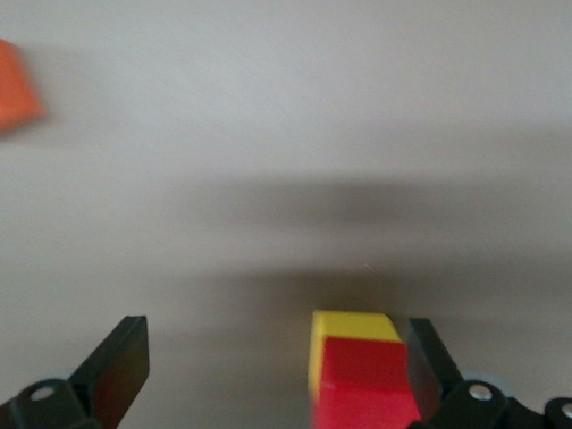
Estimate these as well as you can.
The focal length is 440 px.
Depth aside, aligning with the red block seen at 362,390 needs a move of 37 mm to the right and 51 mm down.
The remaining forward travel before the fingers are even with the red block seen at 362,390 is 40 mm.
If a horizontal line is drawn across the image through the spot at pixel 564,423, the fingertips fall above it.
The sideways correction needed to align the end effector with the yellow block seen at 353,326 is 40 mm to the right.
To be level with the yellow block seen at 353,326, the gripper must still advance 109 mm.
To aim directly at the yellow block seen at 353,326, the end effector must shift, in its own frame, down.
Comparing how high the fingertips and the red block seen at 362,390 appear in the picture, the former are higher.
